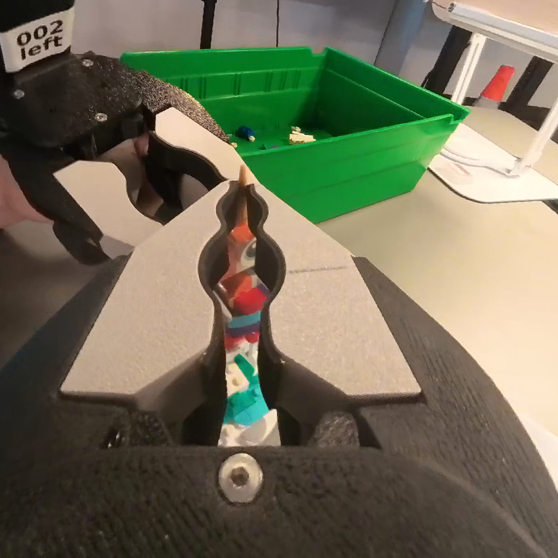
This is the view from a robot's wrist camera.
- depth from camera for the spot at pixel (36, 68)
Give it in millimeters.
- Approximately 163mm.
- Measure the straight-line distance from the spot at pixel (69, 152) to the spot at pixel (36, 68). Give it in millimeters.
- Somewhere around 49mm.
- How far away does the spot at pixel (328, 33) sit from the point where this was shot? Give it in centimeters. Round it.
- That's 249cm.
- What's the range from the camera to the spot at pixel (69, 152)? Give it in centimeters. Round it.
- Roughly 17cm from the viewpoint.
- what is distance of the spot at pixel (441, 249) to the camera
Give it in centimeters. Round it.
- Looks like 37cm.
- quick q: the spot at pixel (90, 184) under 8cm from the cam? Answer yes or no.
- no
